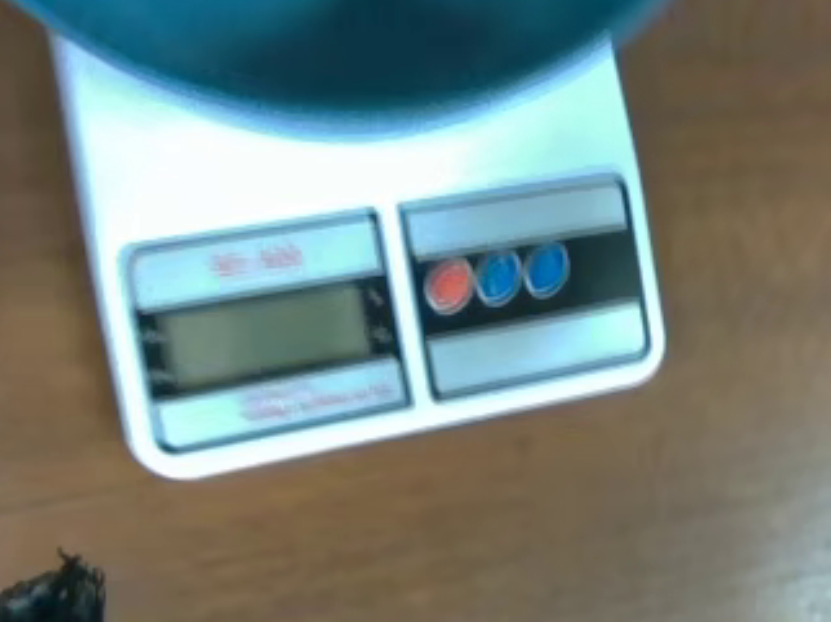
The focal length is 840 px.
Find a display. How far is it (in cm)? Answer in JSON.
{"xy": [241, 339], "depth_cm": 22.5}
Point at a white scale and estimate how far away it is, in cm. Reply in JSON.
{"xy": [367, 287], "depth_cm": 23.3}
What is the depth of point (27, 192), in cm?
23.4
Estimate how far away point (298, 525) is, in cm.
24.1
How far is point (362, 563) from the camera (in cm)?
24.3
